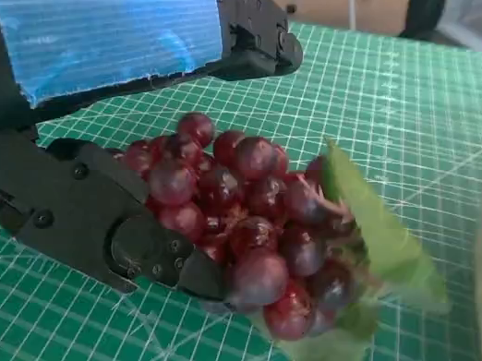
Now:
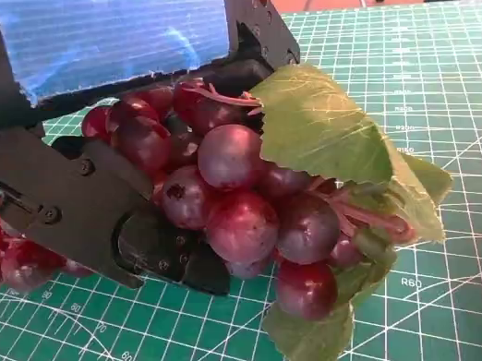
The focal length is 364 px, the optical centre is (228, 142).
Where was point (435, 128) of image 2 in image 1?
[407, 164]
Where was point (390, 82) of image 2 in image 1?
[377, 114]
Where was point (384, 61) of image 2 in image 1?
[375, 92]
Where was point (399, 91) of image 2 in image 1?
[383, 124]
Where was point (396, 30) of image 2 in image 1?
[388, 63]
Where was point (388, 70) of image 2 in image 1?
[377, 102]
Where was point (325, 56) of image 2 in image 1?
[324, 76]
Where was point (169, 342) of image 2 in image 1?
[188, 310]
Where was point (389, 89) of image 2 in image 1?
[375, 120]
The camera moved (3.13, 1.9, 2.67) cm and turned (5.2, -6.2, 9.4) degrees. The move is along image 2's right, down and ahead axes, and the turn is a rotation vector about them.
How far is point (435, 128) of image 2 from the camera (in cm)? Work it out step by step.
In image 1: (407, 164)
Lens distortion: small
Without the rotation = (407, 164) rotated by (-5.2, 6.2, -9.4) degrees = (464, 165)
Disparity in y = 165 − 128 = 37 px
Pixels from centre = 165 − 142 = 23 px
Depth = (focal length × move down − pixels from centre × move ahead) ÷ disparity = (364 × 1.9 − 23 × 2.67) ÷ 37 = (691.6 − 61.41) ÷ 37 = 630.19 ÷ 37 = 17.0 cm
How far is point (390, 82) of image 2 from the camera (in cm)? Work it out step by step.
In image 1: (377, 114)
Lens distortion: small
Without the rotation = (377, 114) rotated by (-5.2, 6.2, -9.4) degrees = (420, 118)
Disparity in y = 118 − 82 = 36 px
Pixels from centre = 118 − 142 = -24 px
Depth = (focal length × move down − pixels from centre × move ahead) ÷ disparity = (364 × 1.9 − (-24) × 2.67) ÷ 36 = (691.6 − (-64.08)) ÷ 36 = 755.68 ÷ 36 = 21.0 cm
